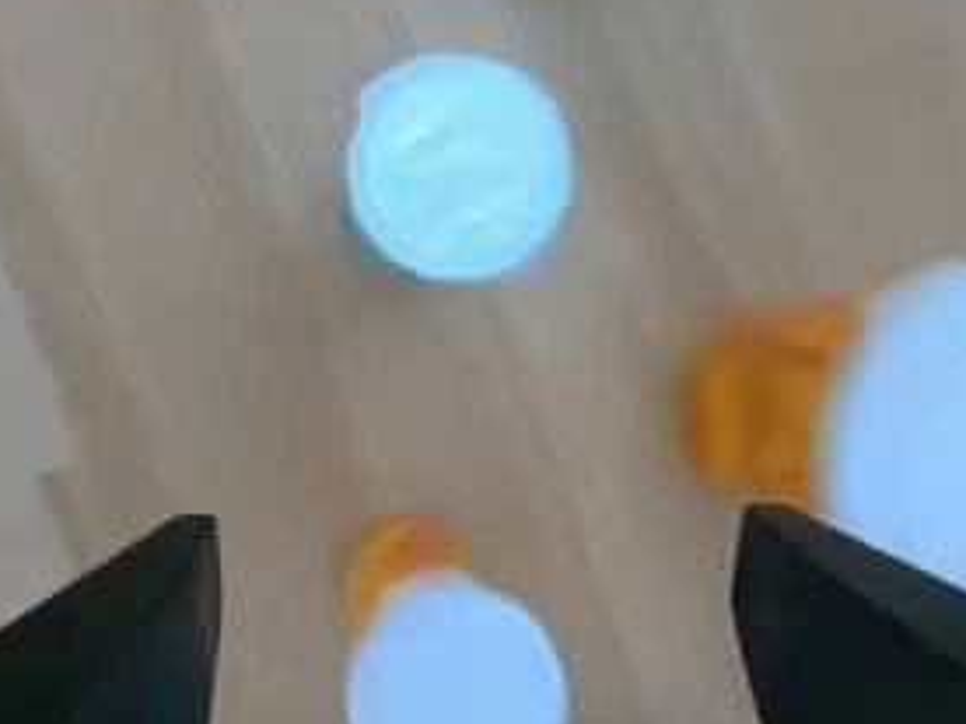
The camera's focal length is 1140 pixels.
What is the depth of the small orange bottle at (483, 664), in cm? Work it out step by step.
Physical span ≈ 2.6 cm
Opposite edges: (343, 668), (560, 662)
Span in pixels = sqrt((560 - 343)^2 + (668 - 662)^2) = 217 px
Distance from the camera = focal length * physical span / span in pixels = 1140 * 2.6 / 217 = 13.7 cm
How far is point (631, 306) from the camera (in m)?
0.192
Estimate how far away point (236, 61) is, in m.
0.185
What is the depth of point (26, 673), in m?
0.072
